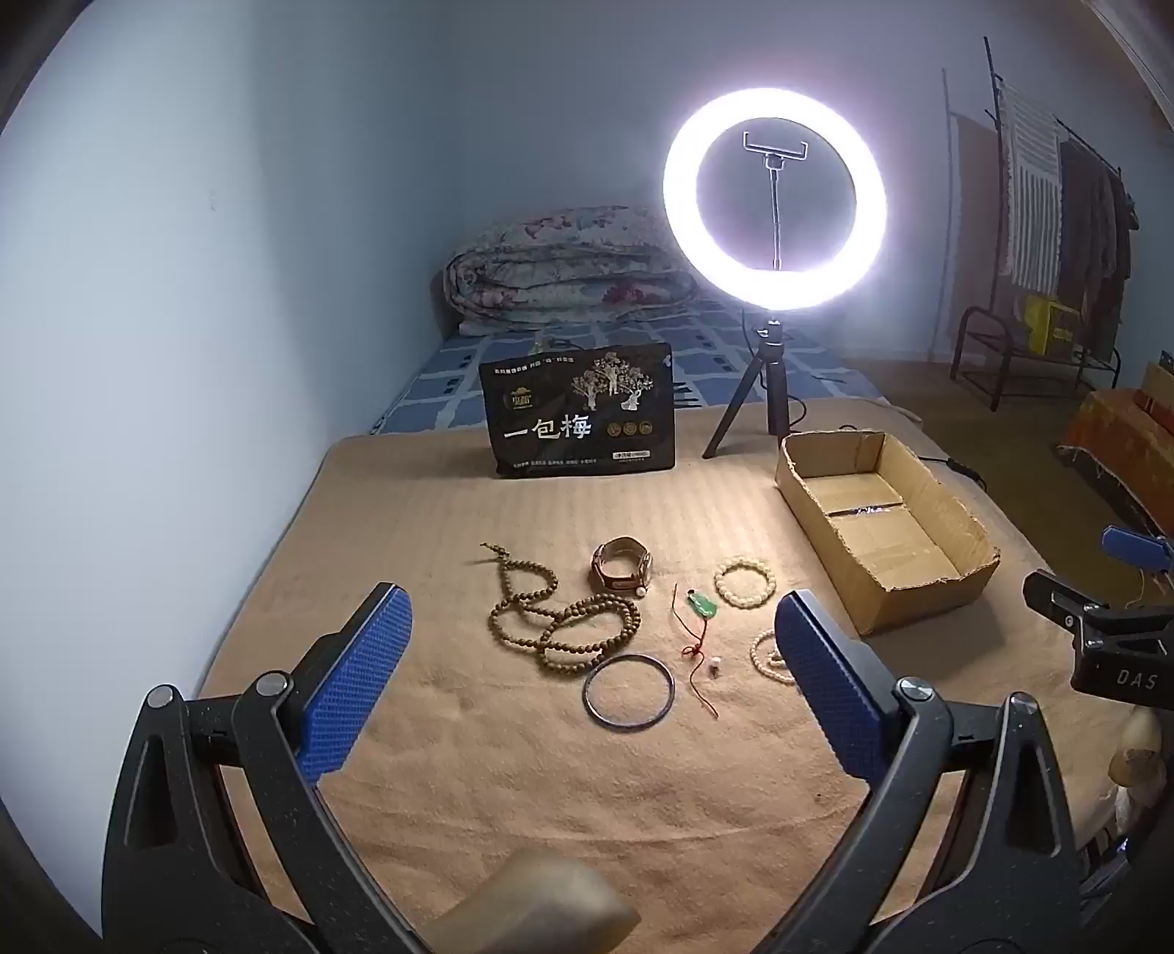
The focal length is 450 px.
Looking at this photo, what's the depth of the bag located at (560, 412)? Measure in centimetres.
56.9 cm or so.
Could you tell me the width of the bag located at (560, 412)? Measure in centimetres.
Around 15.9 cm, I'd say.
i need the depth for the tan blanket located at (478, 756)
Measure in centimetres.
It's 27.8 cm away.
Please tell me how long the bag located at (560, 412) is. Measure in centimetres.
Around 23.4 cm, longest side.
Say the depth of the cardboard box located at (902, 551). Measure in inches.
Looks like 15.8 in.
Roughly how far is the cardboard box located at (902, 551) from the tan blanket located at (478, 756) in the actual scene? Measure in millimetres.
They're about 458 mm apart.
